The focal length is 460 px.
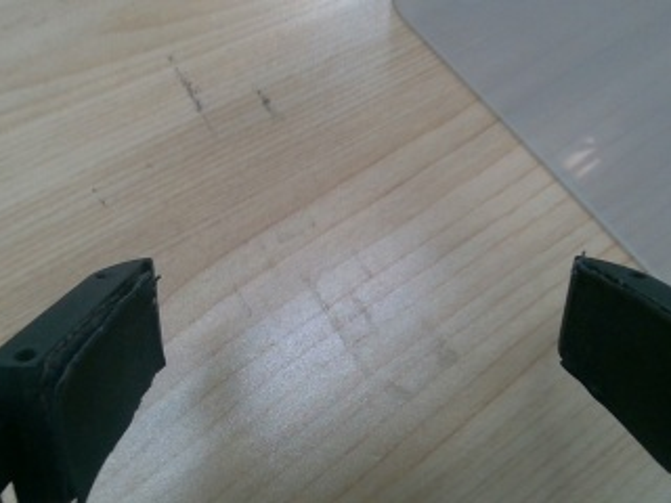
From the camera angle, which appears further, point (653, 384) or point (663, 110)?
point (663, 110)

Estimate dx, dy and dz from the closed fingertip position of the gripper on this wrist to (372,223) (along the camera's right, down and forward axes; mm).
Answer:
(8, -16, 25)

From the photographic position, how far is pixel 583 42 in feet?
0.55

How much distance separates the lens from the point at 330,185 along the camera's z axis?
0.14 m

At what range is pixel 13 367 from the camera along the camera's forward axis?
55mm

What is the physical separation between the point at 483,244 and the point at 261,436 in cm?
8.3

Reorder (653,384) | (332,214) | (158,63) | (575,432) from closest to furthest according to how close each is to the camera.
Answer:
1. (653,384)
2. (575,432)
3. (332,214)
4. (158,63)

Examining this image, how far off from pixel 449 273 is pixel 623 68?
102 millimetres

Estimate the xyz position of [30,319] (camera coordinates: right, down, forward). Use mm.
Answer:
(-88, 20, 125)

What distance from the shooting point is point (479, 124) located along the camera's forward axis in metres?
0.15

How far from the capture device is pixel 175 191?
142 mm

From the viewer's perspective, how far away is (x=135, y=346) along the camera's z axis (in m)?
0.08

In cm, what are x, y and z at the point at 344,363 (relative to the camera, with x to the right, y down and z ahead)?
(0.2, 3.0, 12.3)

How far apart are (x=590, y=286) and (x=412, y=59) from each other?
0.358 ft

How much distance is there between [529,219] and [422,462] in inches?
3.03

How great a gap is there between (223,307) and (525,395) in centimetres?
8.5

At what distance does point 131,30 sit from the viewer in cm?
16.8

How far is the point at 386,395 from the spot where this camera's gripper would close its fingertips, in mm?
32

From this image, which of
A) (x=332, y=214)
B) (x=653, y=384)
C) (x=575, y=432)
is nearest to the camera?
(x=653, y=384)

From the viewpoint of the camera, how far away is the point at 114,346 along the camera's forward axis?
7.3 centimetres

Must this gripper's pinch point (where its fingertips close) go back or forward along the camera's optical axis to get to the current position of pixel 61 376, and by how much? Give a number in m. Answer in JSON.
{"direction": "back", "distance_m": 0.055}

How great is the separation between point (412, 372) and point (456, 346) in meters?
0.01

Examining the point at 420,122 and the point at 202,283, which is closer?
the point at 202,283

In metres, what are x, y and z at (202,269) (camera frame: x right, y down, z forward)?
(-0.039, 0.005, 0.133)

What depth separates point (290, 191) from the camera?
5.62 inches

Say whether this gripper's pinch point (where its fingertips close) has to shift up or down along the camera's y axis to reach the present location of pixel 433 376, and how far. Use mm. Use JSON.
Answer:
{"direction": "down", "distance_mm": 26}

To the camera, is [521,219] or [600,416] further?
[521,219]
